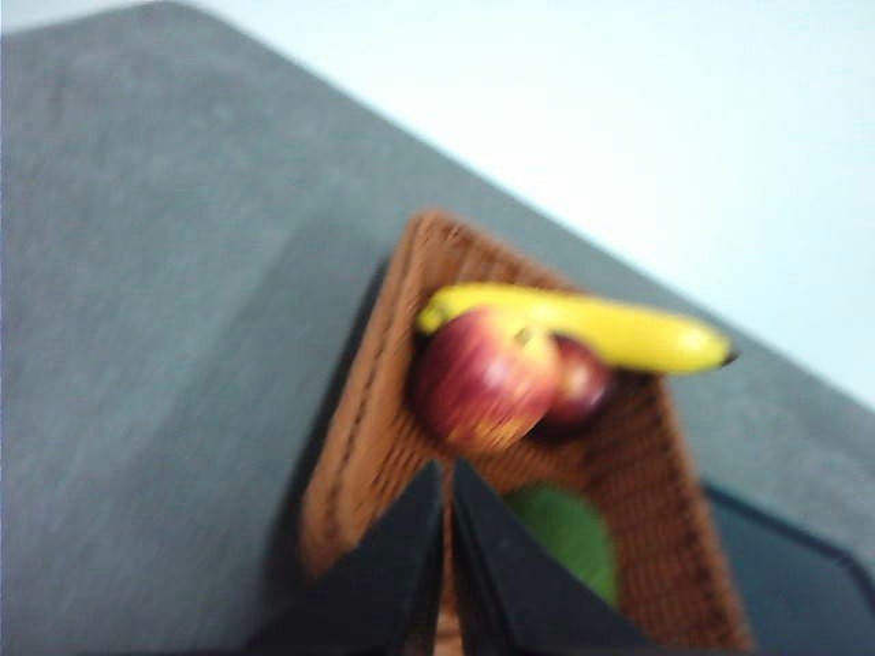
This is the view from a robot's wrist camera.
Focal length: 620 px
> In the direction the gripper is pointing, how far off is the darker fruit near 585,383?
209mm.
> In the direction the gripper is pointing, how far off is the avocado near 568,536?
96mm.
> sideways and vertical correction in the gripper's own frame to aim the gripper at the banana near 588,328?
Right by 86mm, down by 64mm.
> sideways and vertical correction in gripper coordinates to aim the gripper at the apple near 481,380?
Right by 15mm, down by 54mm.
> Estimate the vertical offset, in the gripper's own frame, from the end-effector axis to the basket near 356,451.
Down by 44mm.
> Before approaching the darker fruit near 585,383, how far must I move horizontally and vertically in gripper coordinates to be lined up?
Right by 76mm, down by 79mm.
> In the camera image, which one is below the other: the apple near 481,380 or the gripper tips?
The gripper tips.
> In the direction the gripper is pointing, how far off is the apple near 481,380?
159mm.
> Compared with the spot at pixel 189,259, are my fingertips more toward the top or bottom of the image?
Bottom.
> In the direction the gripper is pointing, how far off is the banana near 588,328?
257mm.
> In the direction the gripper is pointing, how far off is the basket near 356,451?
81mm.
